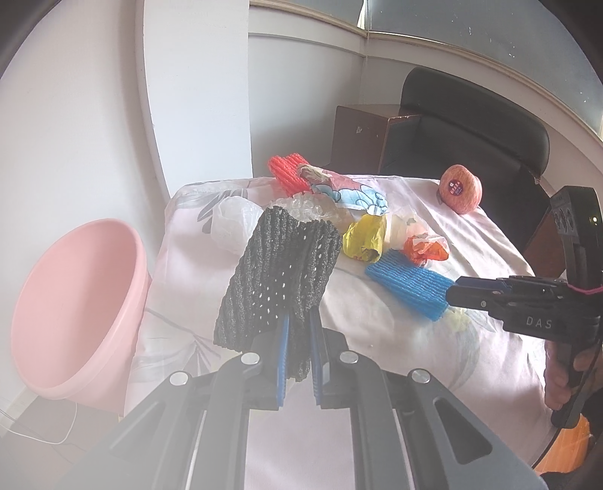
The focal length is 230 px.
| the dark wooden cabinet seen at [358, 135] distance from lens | 63.9 centimeters |
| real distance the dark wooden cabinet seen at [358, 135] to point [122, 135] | 67.5 centimeters |
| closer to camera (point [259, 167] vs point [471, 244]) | point [471, 244] |
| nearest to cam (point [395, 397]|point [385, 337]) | point [395, 397] |
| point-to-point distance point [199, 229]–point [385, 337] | 22.8 centimeters |
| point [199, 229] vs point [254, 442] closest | point [254, 442] |
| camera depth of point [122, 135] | 39.6 centimeters |
